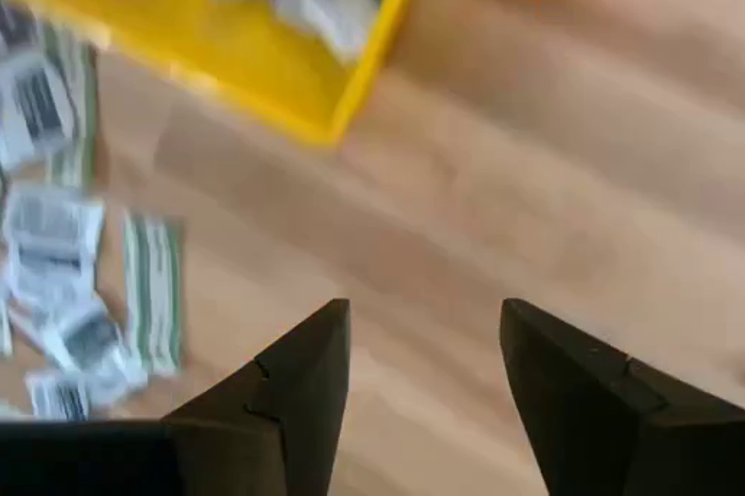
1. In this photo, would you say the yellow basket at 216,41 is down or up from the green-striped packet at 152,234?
Up.
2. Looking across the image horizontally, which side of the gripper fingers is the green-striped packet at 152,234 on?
Left.
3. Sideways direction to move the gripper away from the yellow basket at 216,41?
Right.
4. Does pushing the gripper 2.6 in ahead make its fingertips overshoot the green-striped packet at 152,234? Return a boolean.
False
